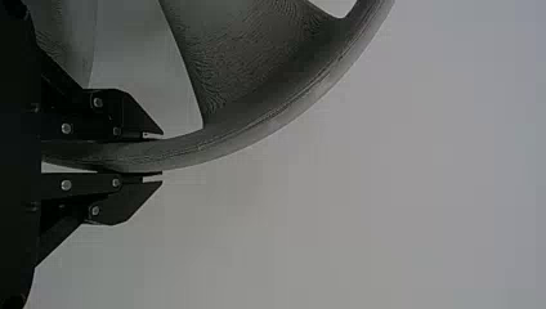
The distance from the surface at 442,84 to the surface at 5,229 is 26.3 centimeters.
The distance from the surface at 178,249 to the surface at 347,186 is 15.6 centimeters.
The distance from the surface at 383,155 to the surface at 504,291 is 14.9 centimeters.
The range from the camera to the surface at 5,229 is 7.0 centimeters.
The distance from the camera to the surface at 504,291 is 22.4 centimeters.
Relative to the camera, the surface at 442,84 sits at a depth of 21.9 centimeters.
